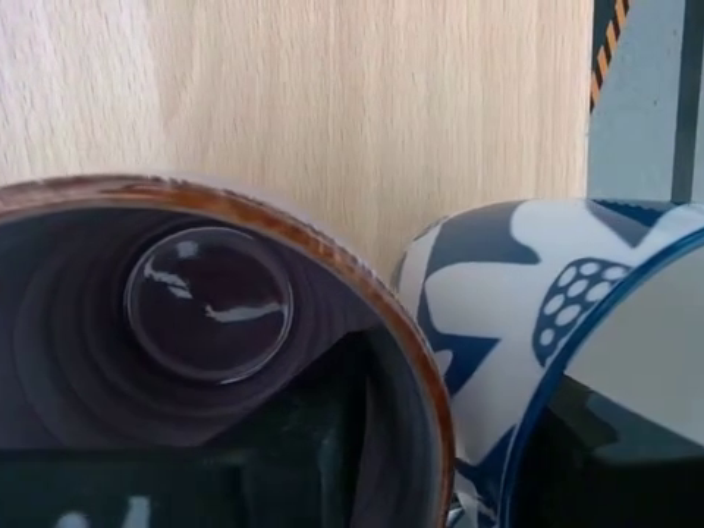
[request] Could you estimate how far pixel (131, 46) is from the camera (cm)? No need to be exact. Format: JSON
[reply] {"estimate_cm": 14}
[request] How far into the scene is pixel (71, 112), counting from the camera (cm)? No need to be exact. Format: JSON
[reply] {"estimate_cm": 14}
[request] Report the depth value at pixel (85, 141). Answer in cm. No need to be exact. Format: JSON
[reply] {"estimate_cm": 14}
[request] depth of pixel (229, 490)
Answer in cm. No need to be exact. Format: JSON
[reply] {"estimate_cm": 4}
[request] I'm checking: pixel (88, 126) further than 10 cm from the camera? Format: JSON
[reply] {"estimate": true}
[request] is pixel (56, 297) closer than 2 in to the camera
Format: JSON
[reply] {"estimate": false}
